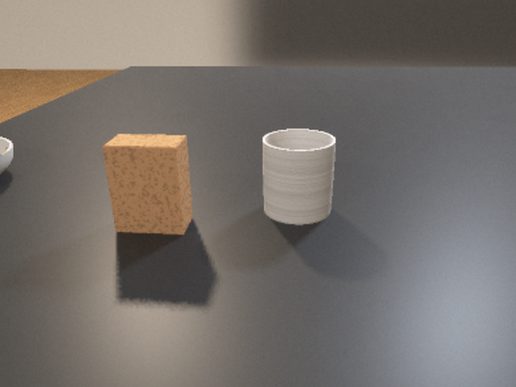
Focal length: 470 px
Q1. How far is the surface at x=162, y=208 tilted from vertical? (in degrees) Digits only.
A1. 0

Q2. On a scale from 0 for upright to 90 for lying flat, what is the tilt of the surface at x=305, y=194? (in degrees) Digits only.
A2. 1

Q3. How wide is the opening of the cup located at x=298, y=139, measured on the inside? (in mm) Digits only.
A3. 49

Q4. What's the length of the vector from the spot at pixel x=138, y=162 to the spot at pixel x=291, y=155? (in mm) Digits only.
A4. 101

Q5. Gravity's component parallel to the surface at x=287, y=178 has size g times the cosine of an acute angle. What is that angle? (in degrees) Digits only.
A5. 1

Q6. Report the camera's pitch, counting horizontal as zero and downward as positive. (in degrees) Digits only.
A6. 24

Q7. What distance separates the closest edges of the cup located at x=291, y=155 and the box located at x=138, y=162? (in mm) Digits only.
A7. 53

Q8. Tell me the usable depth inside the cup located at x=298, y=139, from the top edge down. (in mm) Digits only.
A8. 49

